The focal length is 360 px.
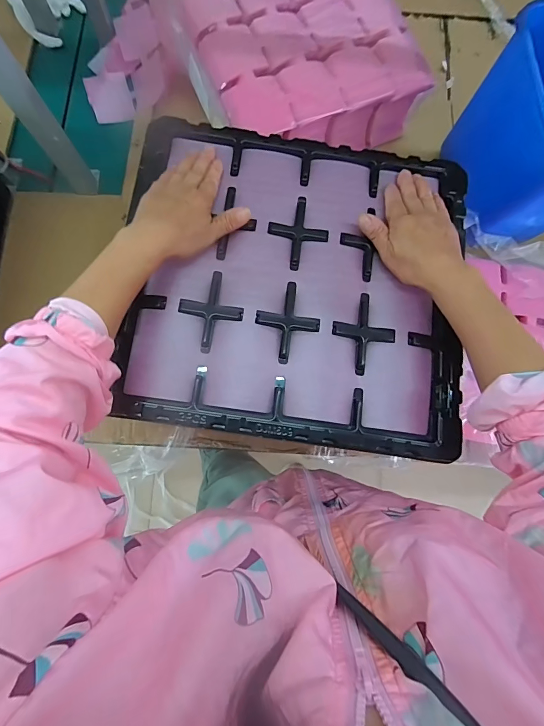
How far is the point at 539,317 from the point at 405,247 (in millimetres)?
372

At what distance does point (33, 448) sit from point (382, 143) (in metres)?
0.736

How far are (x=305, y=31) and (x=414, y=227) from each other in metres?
0.413

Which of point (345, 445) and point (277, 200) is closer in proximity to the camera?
point (345, 445)

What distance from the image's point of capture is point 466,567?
0.251 metres

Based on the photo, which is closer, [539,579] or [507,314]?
[539,579]

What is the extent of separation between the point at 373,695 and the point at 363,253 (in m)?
0.356

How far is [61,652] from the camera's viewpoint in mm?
150

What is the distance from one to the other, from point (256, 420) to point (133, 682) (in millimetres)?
219

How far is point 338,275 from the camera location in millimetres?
393

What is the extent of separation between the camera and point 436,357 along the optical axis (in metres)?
0.382

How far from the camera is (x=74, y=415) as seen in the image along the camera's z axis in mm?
264

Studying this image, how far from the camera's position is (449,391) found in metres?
0.374

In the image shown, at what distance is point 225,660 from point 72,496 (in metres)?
0.118

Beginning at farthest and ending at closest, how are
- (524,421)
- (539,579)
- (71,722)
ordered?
(524,421)
(539,579)
(71,722)

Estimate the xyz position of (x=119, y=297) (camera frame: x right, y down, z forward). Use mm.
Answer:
(-132, -57, 296)

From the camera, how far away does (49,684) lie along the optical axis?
0.455 ft

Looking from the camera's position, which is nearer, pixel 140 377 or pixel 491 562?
pixel 491 562

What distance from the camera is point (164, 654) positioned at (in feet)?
0.543

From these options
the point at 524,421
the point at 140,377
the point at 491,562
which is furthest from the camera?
the point at 140,377

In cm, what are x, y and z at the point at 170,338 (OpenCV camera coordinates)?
(-10.6, -2.6, 36.1)

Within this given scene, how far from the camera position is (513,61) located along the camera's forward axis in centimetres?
46.7

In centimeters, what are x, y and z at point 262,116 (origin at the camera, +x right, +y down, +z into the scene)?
(-1.5, -36.0, 49.8)
